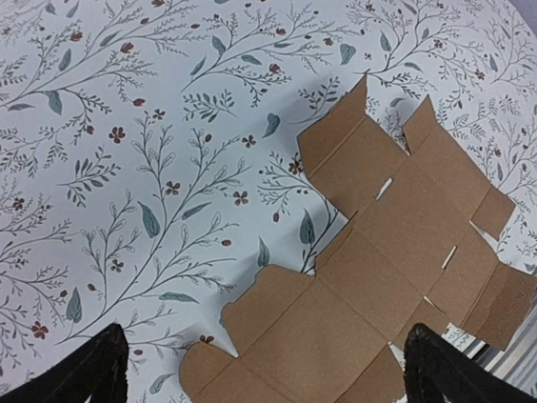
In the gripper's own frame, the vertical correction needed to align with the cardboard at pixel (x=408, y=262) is 0.108 meters down.
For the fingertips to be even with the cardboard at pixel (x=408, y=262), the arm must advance 0.170 meters.
